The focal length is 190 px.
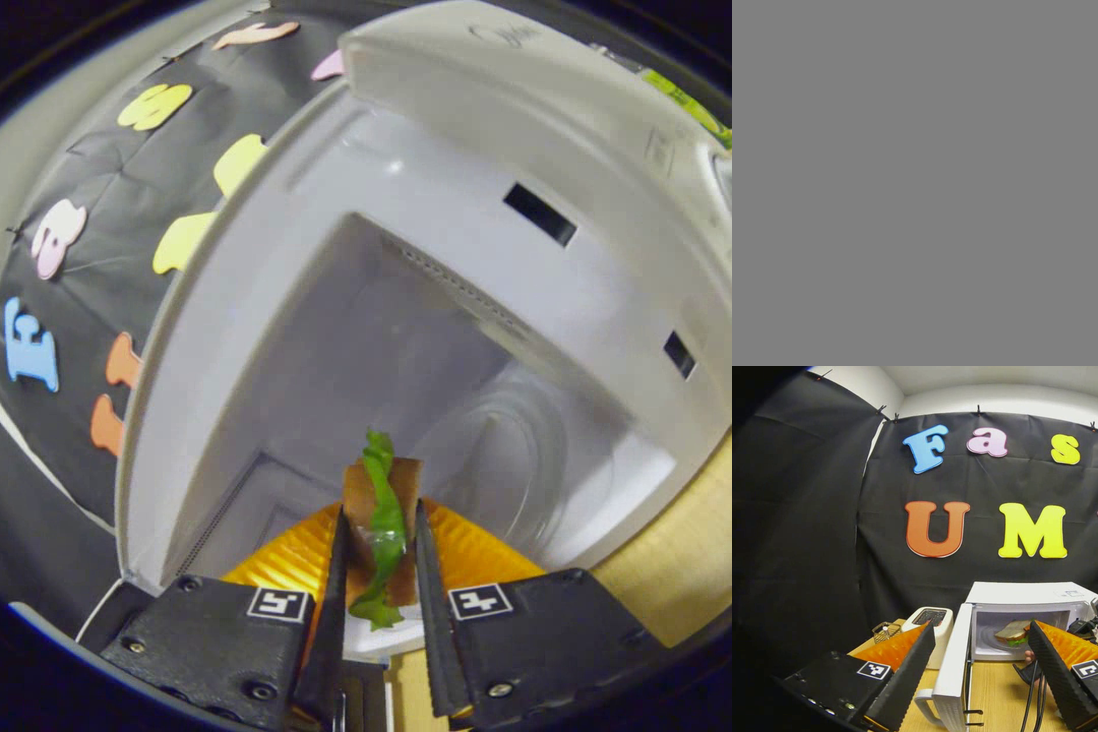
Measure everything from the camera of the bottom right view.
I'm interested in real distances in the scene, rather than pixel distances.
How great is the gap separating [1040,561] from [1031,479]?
0.47 metres

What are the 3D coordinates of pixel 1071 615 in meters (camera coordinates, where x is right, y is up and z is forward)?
(0.381, -0.210, 0.324)

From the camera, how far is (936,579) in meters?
0.85

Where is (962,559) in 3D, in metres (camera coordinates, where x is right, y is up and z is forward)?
(0.212, -0.056, 0.817)

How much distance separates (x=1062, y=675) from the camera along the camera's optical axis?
5.0 cm

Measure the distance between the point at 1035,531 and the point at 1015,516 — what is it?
12.5 cm

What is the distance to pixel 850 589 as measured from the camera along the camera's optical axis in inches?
36.01

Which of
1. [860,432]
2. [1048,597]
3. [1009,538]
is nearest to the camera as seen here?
[1048,597]

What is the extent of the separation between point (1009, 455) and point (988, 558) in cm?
61.8

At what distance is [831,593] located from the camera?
830 mm

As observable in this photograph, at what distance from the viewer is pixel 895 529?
0.92 m

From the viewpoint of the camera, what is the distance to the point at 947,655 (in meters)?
0.21

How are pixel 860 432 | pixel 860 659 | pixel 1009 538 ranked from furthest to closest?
1. pixel 860 432
2. pixel 1009 538
3. pixel 860 659

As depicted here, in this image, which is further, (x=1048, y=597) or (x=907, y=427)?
(x=907, y=427)

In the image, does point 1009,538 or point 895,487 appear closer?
point 1009,538

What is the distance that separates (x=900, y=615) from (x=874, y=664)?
0.89 m

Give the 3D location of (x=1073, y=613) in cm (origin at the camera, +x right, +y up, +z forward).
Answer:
(38.6, -20.2, 32.2)

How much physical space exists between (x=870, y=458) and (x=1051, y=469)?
103.5 centimetres

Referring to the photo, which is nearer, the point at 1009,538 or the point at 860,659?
the point at 860,659

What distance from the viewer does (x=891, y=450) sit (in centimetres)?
95.7

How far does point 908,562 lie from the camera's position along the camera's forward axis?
896 millimetres

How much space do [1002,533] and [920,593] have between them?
19.76 inches

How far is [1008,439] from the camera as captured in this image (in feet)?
2.47
